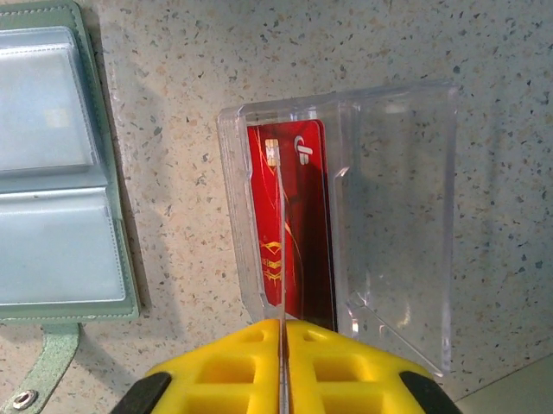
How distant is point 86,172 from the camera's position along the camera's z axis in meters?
0.16

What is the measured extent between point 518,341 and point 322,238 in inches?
5.76

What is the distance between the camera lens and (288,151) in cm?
12.6

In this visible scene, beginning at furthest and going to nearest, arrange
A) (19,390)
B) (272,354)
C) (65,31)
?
(19,390) > (65,31) > (272,354)

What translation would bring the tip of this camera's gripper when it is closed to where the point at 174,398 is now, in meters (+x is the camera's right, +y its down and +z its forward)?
(-0.018, -0.004, -0.038)

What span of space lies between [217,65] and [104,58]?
0.05m

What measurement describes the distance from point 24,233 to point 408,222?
198mm

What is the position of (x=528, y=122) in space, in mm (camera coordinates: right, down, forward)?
(118, -42, 157)

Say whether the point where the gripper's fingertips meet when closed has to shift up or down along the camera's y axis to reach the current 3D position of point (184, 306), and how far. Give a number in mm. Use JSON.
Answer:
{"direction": "down", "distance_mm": 20}

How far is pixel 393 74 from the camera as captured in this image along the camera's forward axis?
0.507 ft

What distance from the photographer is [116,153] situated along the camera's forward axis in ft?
0.56

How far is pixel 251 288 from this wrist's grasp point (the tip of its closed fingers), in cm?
9.1

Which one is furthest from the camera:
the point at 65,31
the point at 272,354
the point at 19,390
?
the point at 19,390

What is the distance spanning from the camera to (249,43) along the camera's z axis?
0.505 feet

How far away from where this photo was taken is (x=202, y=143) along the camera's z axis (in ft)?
0.55

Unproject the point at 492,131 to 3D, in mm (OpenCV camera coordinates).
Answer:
(102, -38, 159)

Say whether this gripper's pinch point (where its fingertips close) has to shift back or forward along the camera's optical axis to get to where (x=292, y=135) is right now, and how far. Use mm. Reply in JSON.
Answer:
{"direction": "forward", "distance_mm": 30}

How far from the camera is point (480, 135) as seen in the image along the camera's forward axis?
160 mm

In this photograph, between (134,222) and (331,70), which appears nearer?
(331,70)

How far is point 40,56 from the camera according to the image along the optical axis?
0.15 metres

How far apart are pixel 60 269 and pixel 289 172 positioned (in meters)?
0.14

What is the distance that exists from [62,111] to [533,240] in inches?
9.43

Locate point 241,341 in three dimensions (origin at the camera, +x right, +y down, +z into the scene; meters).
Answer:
(-0.008, 0.030, 0.076)

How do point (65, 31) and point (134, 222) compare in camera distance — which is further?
point (134, 222)

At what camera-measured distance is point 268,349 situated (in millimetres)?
72

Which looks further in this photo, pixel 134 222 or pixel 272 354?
pixel 134 222
